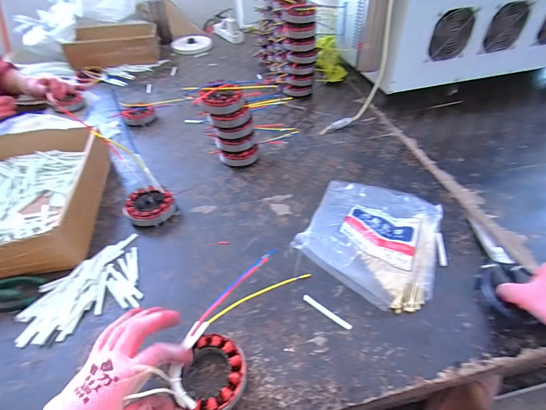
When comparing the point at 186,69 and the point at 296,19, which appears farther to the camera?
the point at 186,69

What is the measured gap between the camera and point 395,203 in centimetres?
55.3

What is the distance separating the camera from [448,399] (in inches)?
24.71

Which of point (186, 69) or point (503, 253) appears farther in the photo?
point (186, 69)

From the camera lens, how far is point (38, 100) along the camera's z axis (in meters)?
0.834

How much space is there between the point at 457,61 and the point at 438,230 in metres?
0.544

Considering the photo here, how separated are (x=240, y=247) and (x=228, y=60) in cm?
92.1

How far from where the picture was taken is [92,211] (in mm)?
552

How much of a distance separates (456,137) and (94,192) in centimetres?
80.4

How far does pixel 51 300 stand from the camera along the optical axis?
0.427 m

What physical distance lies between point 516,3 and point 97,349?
1084 millimetres

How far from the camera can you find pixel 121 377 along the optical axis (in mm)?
281

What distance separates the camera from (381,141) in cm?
71.6

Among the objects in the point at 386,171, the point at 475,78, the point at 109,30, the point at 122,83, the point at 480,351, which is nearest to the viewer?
the point at 480,351

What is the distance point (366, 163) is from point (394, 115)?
0.761 ft

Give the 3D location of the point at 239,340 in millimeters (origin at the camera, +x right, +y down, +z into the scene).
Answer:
(-44, 177, 392)

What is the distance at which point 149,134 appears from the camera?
771mm

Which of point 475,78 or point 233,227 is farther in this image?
point 475,78

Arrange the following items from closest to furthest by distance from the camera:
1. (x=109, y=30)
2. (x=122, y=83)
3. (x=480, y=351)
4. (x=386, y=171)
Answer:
(x=480, y=351) → (x=386, y=171) → (x=122, y=83) → (x=109, y=30)

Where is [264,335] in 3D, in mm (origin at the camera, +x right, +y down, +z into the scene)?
(-11, 173, 400)

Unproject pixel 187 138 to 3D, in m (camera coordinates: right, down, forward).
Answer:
(-0.218, -0.171, 0.768)

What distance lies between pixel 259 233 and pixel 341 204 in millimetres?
159

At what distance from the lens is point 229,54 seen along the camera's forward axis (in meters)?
1.192
